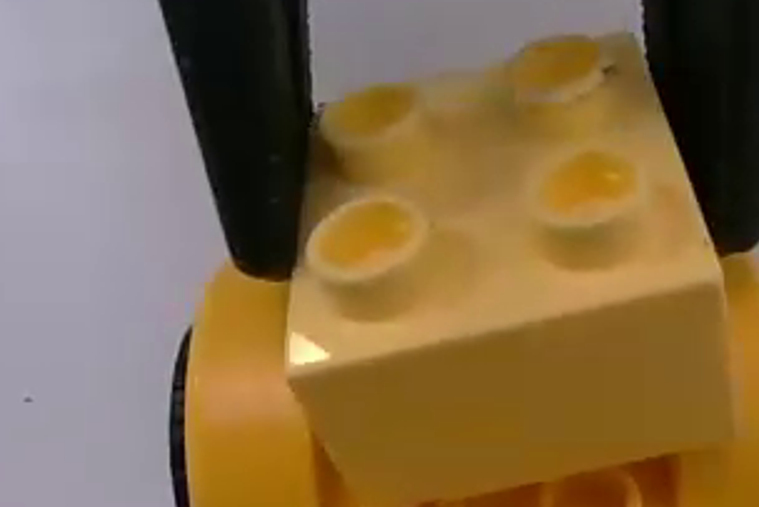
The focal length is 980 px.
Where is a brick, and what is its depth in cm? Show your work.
Location: (505, 285)
Endpoints: (288, 312), (704, 228)
Size in the image = √((704 - 288)² + (312 - 228)²) = 424 px
True size ≈ 3.3 cm
Distance from the camera = focal length × true size / size in the image = 980 × 3.3 / 424 = 7.6 cm
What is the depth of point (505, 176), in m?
0.081
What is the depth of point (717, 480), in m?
0.090
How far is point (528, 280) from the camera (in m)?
0.075
